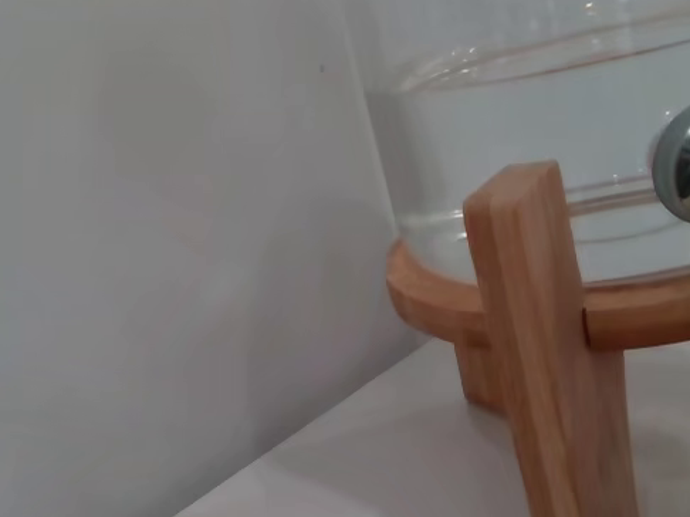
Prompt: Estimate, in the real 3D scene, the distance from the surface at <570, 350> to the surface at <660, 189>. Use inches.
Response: Close to 1.9 inches.

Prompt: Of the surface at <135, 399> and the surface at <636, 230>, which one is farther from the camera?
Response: The surface at <135, 399>, it's more distant.

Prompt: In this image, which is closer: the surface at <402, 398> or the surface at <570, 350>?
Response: the surface at <570, 350>

